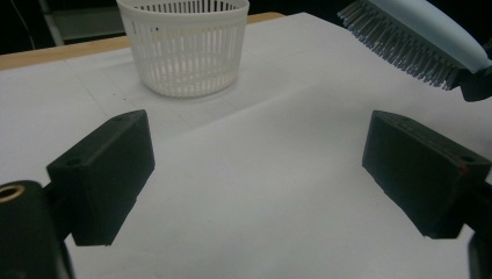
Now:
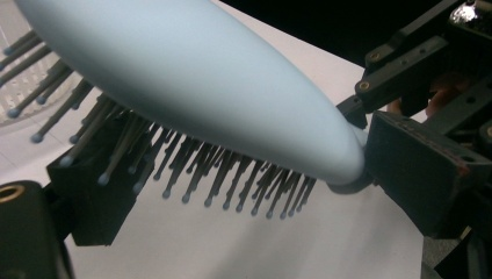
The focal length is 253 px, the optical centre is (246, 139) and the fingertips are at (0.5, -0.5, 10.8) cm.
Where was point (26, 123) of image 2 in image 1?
[214, 97]
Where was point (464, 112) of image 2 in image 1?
out of view
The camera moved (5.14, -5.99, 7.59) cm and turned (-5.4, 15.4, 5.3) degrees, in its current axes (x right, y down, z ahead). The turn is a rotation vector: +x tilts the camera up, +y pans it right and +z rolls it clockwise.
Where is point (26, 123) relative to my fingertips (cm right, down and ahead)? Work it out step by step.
In image 1: (214, 97)
Lens distortion: small
With the camera's turn undone = (214, 97) rotated by (5.4, -15.4, -5.3) degrees = (134, 74)
Disparity in x = 134 - 26 = 108 px
Pixels from centre = 134 - 246 = -112 px
Depth = (focal length * move right - pixels from centre * move ahead) / disparity = (253 * 5.14 - (-112) * 7.59) / 108 = (1300.42 - (-850.08)) / 108 = 2150.5 / 108 = 19.9 cm
Right of the camera ≈ -17.5 cm
Down from the camera ≈ -1.3 cm
Offset = (right, down, depth) - fingertips = (-17.5, -1.3, 19.9) - (0.5, -0.5, 10.8) = (-18.0, -0.8, 9.1) cm
Would the fingertips close on that exact spot? no
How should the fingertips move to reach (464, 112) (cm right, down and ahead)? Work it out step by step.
In image 1: out of view, so can't triangulate
Depth ≈ 10.5 cm
Right of the camera ≈ 9.2 cm
Down from the camera ≈ -1.2 cm
Offset = (right, down, depth) - fingertips = (9.2, -1.2, 10.5) - (0.5, -0.5, 10.8) = (8.7, -0.7, -0.3) cm
Would the fingertips close on that exact spot? no
